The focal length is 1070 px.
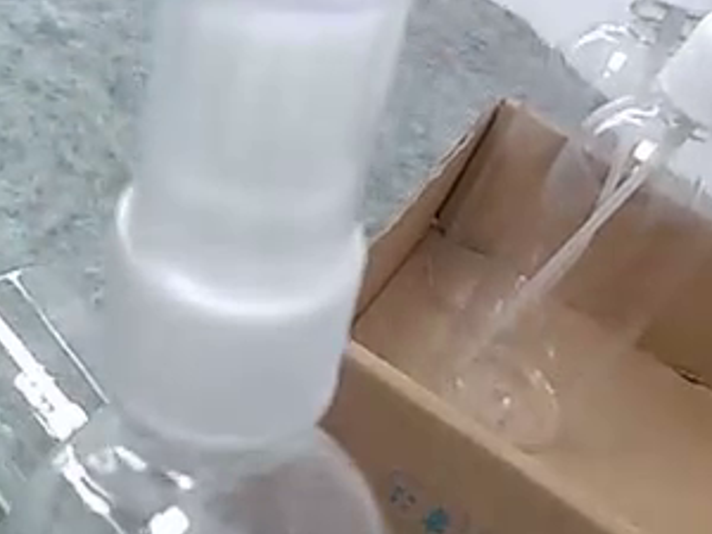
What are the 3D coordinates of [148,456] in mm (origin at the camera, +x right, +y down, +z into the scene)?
(-18, 17, 94)

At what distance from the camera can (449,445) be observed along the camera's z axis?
226mm

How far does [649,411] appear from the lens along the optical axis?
0.352 metres

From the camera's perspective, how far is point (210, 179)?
0.253 ft

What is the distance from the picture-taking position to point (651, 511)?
319mm

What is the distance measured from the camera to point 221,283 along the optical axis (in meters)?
0.080

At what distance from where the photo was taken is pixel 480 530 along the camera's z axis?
233 mm

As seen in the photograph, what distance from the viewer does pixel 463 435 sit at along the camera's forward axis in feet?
0.733

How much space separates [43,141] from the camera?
0.338 meters

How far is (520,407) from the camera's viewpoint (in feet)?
1.081
